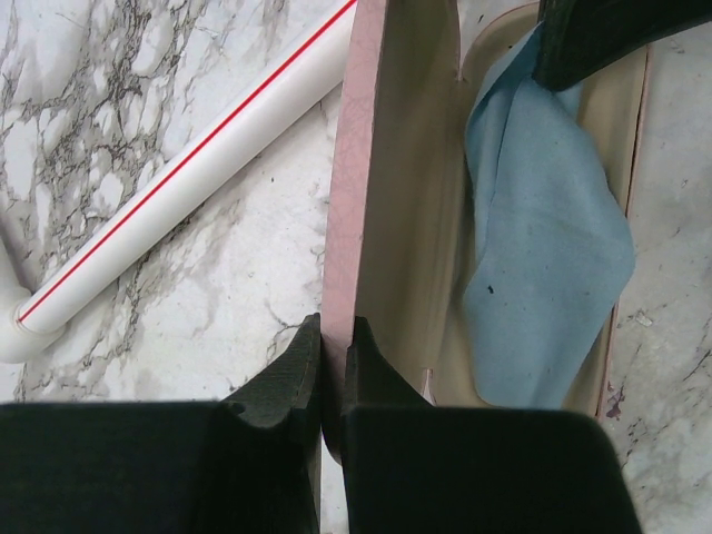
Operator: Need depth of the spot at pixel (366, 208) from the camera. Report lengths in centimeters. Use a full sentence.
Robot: The spot at pixel (366, 208) lies at roughly 11.4 cm from the camera.
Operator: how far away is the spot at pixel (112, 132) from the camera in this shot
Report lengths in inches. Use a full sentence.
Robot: Measured from the camera, the spot at pixel (112, 132) is 10.4 in away.
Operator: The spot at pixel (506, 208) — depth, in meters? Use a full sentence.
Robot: The distance between the lens and the spot at pixel (506, 208) is 0.146 m.
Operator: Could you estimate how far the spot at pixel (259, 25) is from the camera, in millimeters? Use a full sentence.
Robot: The range from the camera to the spot at pixel (259, 25) is 215 mm.
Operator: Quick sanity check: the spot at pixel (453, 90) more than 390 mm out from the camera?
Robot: No.
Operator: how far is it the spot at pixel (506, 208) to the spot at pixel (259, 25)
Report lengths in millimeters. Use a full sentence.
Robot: In the real scene, the spot at pixel (506, 208) and the spot at pixel (259, 25) are separated by 158 mm, point to point.
